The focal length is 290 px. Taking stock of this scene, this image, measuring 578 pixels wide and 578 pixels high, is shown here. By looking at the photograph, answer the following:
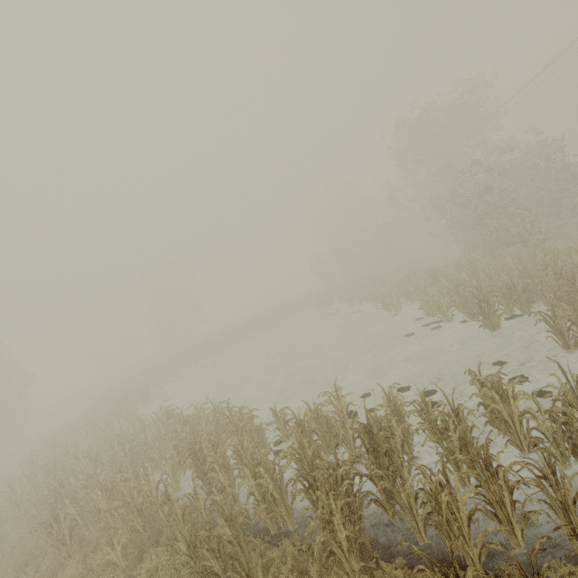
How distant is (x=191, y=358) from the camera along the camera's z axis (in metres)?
34.1

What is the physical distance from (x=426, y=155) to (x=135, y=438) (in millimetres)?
27550

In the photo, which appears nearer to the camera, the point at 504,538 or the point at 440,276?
the point at 504,538

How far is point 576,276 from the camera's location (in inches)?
398

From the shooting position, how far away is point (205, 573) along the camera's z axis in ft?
17.2

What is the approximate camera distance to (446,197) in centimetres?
2131

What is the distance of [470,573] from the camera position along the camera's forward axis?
2.98 m

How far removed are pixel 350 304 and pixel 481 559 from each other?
2273 centimetres

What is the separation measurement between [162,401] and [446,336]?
824 inches

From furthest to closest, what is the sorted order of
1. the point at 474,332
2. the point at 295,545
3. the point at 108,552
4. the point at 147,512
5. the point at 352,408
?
the point at 474,332 → the point at 352,408 → the point at 147,512 → the point at 108,552 → the point at 295,545

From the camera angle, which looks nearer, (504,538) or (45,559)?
(504,538)

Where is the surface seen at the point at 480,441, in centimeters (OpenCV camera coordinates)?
(451, 359, 682)

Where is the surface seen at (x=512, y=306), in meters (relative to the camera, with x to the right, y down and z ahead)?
(9.00, 0.71, 11.63)

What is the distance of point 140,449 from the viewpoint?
1139cm

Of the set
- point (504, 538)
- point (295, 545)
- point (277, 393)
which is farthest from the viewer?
point (277, 393)

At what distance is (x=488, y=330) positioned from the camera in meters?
12.0

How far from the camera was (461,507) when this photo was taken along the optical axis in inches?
164

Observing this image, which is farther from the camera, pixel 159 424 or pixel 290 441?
pixel 159 424

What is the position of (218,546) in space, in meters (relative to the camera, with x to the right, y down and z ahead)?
(-1.26, 4.57, 5.12)

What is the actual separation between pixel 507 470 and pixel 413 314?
47.2 ft
